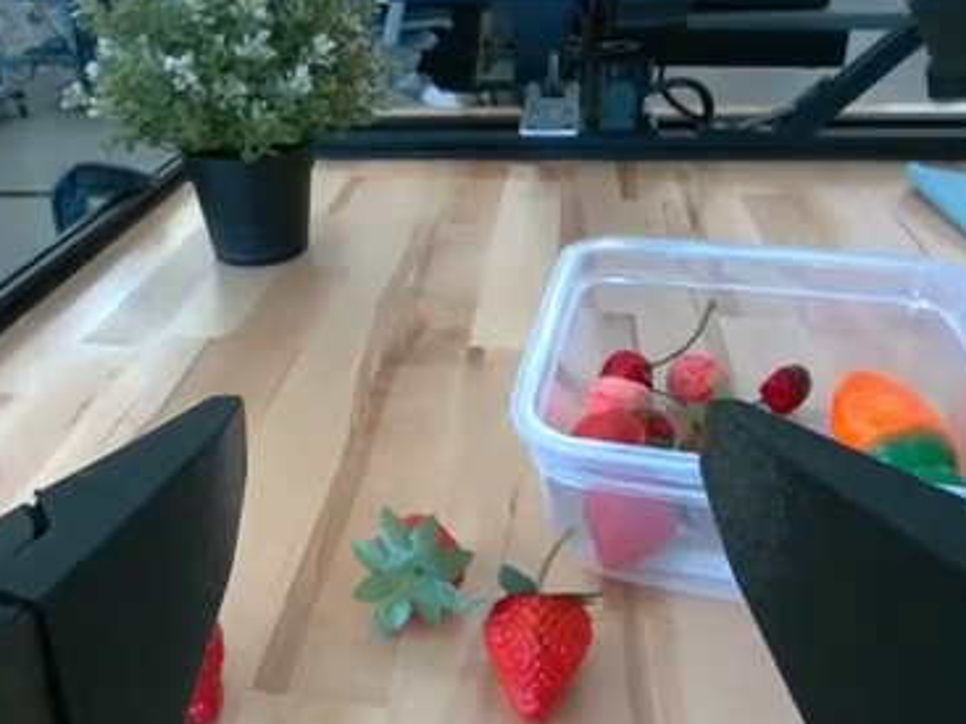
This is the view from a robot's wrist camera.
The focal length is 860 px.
> Compared with the small red fruit near <788, 385>, which side edge of the frame is the strawberry near <535, 630> closer to, right or left?
(A) left
(B) right
A
> After a horizontal flip of the image, would the small red fruit near <788, 385> sit on the left side of the strawberry near <535, 630>?
(A) yes
(B) no
A
